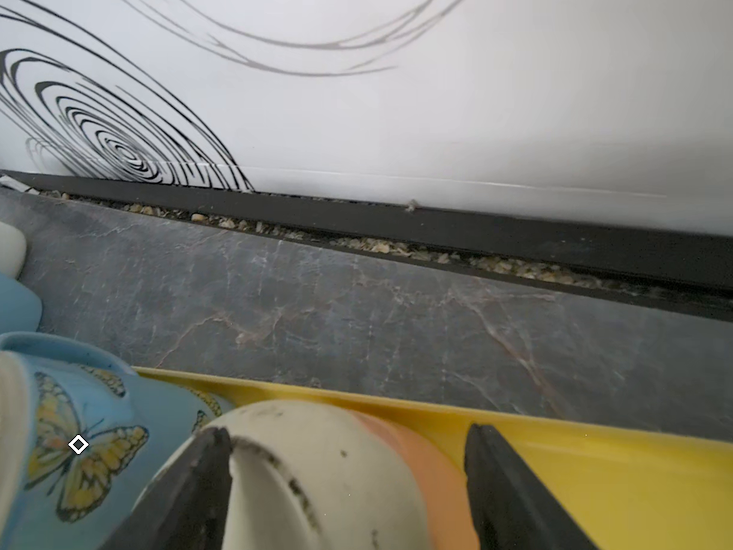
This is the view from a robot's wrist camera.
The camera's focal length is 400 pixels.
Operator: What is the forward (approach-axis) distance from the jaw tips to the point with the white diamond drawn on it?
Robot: 20 mm
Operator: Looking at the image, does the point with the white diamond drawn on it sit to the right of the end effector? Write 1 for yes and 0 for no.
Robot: 0
